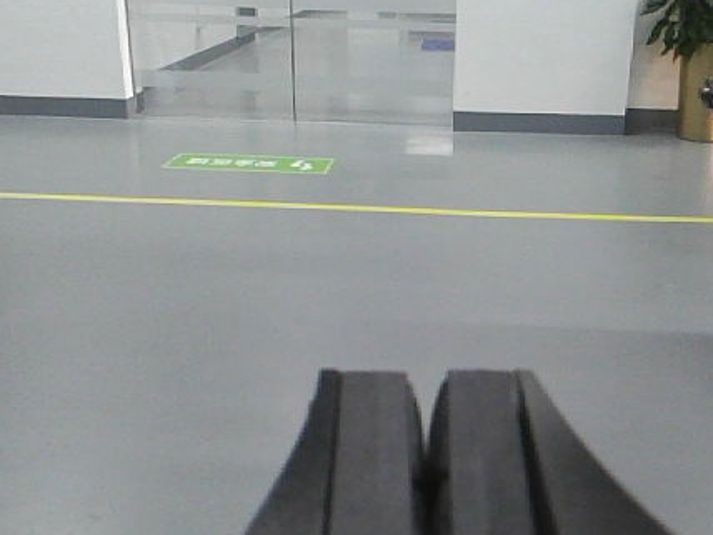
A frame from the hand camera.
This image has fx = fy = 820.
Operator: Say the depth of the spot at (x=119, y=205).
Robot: About 10.6 ft
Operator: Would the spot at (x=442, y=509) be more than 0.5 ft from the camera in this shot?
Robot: No
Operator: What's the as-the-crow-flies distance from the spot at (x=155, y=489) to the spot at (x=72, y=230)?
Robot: About 5.1 ft
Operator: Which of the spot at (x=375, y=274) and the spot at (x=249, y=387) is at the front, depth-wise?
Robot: The spot at (x=249, y=387)
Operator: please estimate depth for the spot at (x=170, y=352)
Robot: About 6.9 ft
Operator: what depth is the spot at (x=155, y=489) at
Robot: About 5.3 ft
